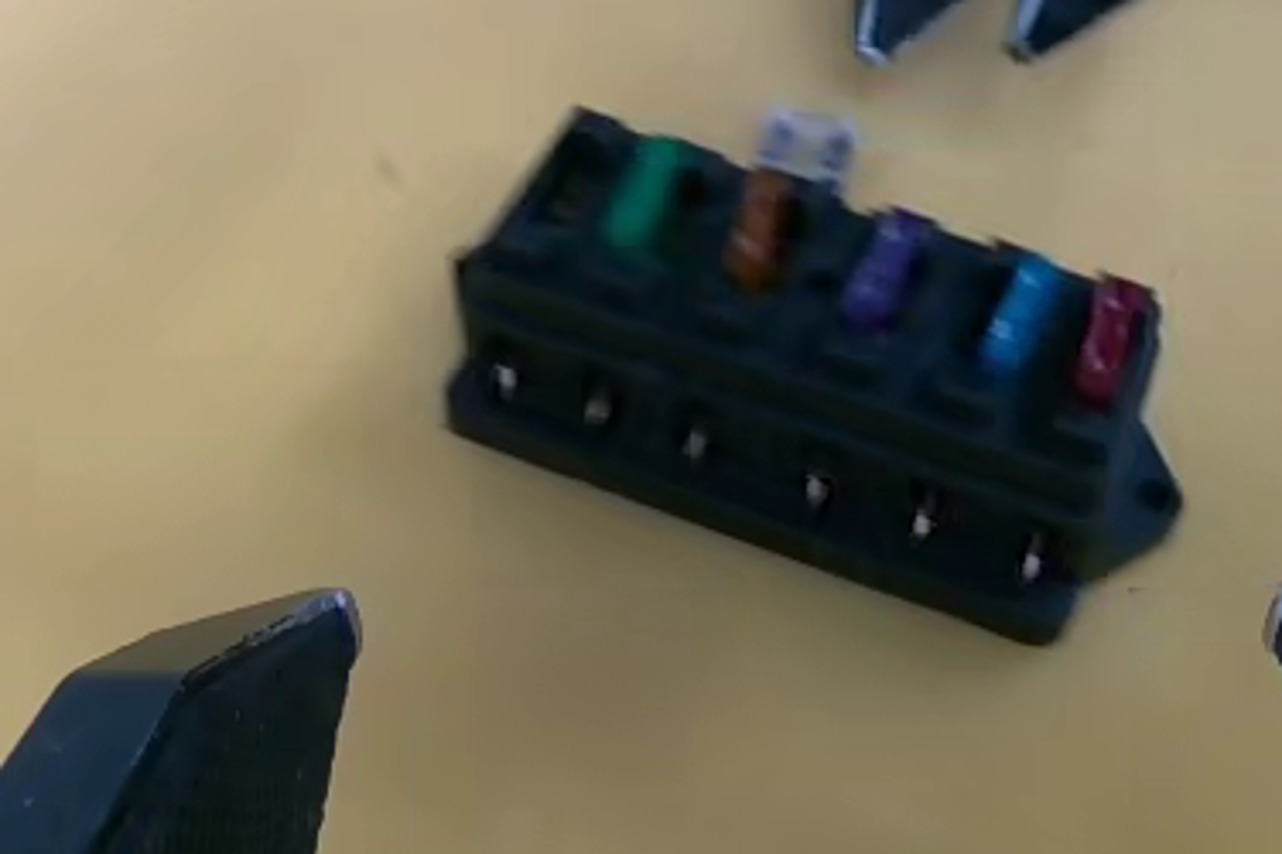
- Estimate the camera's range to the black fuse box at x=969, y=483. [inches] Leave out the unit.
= 6.7
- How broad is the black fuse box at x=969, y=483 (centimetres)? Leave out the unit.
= 4.7
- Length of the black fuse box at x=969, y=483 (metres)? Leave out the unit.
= 0.103
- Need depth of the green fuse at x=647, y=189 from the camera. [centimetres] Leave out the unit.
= 18.0
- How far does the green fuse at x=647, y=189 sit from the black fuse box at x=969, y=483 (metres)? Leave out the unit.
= 0.058
